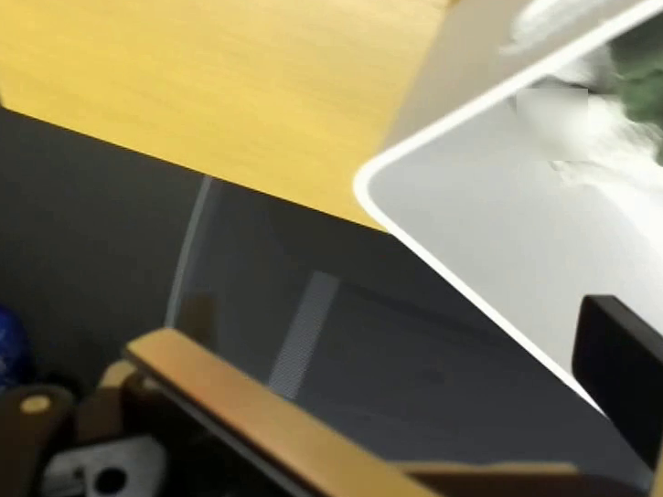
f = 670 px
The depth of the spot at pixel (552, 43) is 26.8 cm.
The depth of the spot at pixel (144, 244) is 285.1 cm.
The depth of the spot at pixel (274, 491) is 8.3 cm.
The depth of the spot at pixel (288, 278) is 252.2 cm.
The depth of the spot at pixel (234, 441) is 8.8 cm.
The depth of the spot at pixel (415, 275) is 233.4 cm.
